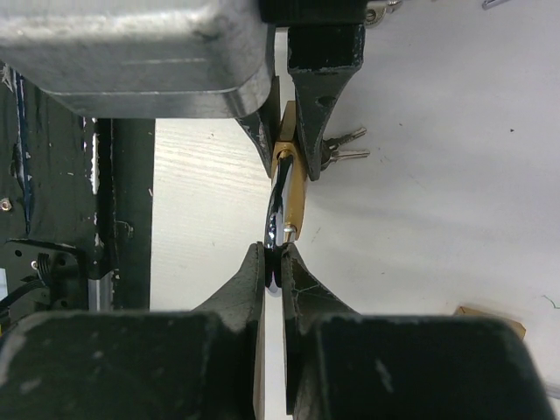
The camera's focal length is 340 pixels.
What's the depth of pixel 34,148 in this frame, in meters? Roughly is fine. 0.26 meters.
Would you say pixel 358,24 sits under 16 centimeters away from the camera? Yes.
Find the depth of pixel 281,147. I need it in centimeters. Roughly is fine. 17 centimeters.
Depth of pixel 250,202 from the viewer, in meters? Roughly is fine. 0.26 meters.
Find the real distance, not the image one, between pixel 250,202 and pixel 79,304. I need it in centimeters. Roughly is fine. 18 centimeters.
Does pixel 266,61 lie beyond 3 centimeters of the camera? Yes.
